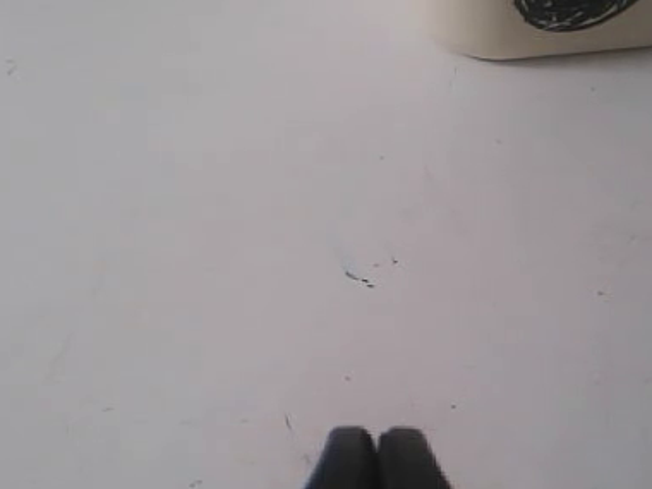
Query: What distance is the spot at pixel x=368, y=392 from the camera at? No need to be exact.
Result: 28 centimeters.
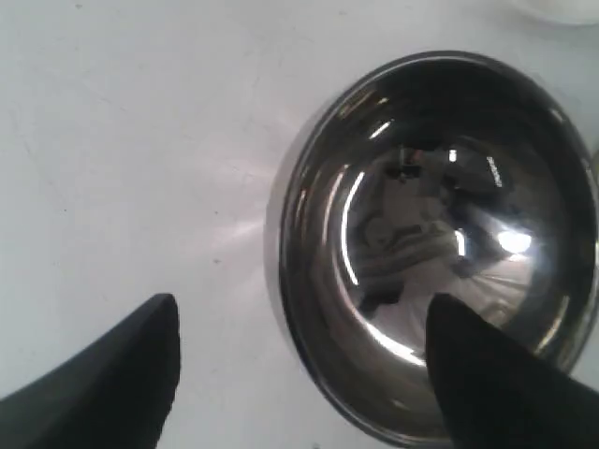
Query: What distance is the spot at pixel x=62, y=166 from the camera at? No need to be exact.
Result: 16 centimeters.
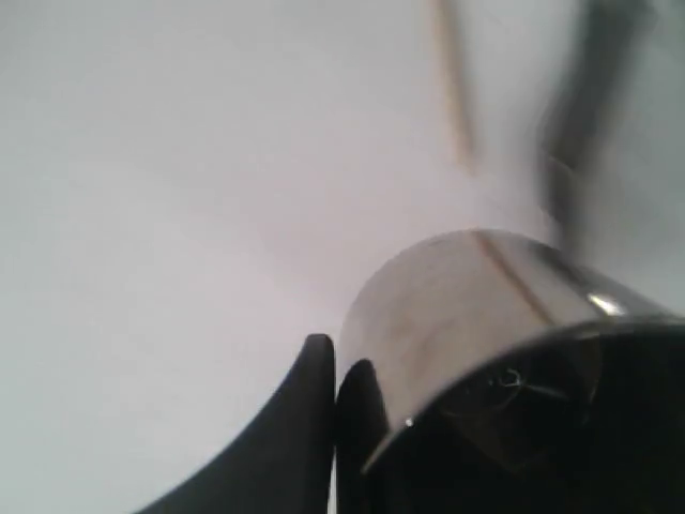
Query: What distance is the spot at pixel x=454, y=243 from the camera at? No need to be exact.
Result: 20 centimeters.
